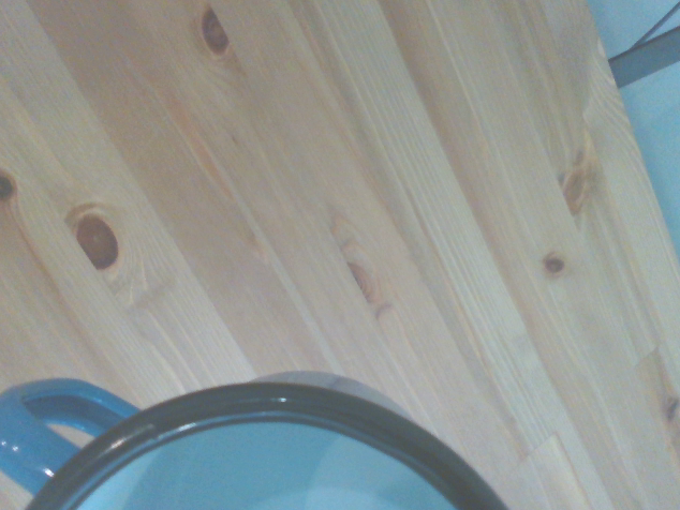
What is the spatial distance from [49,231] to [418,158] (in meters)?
0.247

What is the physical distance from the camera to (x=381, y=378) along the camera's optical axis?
18.55 inches

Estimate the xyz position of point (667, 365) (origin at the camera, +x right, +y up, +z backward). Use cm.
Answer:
(29.2, -9.9, -58.5)

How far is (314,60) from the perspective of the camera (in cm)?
42.9

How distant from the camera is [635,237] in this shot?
1.821 feet

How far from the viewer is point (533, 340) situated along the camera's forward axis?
0.523 metres

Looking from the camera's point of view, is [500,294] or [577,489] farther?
[577,489]

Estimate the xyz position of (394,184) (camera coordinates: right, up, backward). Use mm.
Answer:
(38, 50, -460)

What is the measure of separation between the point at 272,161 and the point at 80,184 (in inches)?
4.62

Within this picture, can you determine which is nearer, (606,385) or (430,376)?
(430,376)

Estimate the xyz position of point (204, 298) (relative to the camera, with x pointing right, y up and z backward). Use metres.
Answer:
(-0.087, -0.028, -0.415)

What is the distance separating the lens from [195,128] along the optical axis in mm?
403

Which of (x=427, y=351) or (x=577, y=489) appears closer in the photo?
(x=427, y=351)

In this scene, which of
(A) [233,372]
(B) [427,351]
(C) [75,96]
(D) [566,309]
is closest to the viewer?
(C) [75,96]

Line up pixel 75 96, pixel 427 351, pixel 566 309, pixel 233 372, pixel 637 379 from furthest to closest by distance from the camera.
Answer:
pixel 637 379
pixel 566 309
pixel 427 351
pixel 233 372
pixel 75 96

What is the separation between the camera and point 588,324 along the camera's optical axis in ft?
1.783

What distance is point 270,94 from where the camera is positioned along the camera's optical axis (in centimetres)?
41.9

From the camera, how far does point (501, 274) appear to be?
0.504 m

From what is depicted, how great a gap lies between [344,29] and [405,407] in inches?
10.69

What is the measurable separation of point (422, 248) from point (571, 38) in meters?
0.204

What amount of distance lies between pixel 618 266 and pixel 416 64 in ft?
0.813

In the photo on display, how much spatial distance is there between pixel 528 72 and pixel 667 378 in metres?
0.305

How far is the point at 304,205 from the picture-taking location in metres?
0.435
